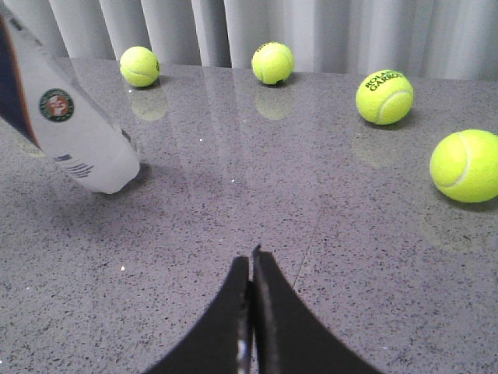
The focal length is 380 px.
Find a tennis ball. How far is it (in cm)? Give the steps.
Position in the image: (464, 159)
Edge pixels: (463, 131), (463, 202)
Size in the image = 202 − 131 = 71 px
Actual size ≈ 6.1 cm
Depth = focal length × actual size ÷ size in the image = 380 × 6.1 ÷ 71 = 32.6 cm
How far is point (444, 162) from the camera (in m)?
0.334
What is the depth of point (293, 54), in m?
0.661
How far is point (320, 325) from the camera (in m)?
0.077
